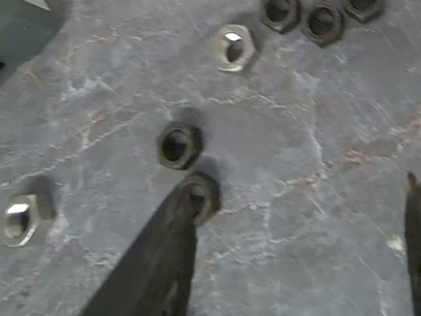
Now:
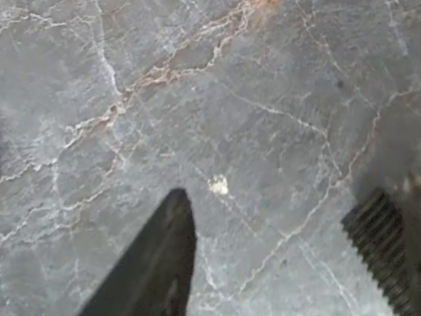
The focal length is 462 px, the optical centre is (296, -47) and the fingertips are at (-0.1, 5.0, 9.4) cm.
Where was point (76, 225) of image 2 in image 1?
[280, 255]
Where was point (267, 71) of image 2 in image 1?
out of view
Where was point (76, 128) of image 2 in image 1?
[287, 183]
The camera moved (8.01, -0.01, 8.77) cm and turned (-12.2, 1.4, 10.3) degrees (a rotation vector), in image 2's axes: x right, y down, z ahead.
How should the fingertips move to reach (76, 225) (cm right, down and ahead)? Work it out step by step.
Match in image 1: (280, 255)
Lens distortion: small
Without the rotation = (280, 255) rotated by (12.2, -1.4, -10.3) degrees = (311, 130)
Shift in x = 311 - 76 = 235 px
Pixels from centre = 311 - 296 = 15 px
Depth = (focal length · move right - pixels from centre · move ahead) / shift = (462 · 8.01 - 15 · 8.77) / 235 = (3700.62 - 131.55) / 235 = 3569.07 / 235 = 15.2 cm
Right of the camera ≈ -7.3 cm
Down from the camera ≈ 8.4 cm
From the fingertips = (right, down, depth) - fingertips = (-7.3, 8.4, 15.2) - (-0.1, 5.0, 9.4) = (-7.2, 3.4, 5.8) cm
Between the fingers? no
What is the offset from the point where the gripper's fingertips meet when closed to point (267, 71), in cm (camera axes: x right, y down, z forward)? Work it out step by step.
Match in image 1: out of view, so can't triangulate
Estimated depth ≈ 14.2 cm
Right of the camera ≈ -0.9 cm
Down from the camera ≈ 3.4 cm
From the fingertips = (right, down, depth) - fingertips = (-0.9, 3.4, 14.2) - (-0.1, 5.0, 9.4) = (-0.8, -1.6, 4.8) cm
Between the fingers? no
